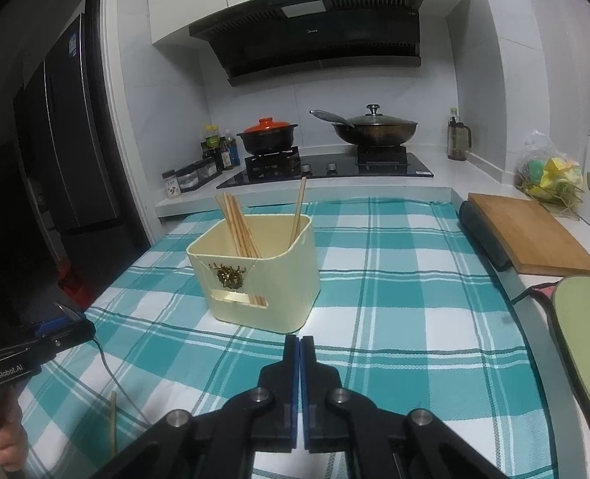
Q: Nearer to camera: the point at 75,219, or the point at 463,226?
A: the point at 463,226
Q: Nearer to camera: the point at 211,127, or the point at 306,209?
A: the point at 306,209
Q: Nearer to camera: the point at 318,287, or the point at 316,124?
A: the point at 318,287
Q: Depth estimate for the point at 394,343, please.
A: 298 mm
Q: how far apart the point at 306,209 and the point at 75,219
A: 1251 mm
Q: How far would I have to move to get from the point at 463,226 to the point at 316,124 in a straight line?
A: 898 mm
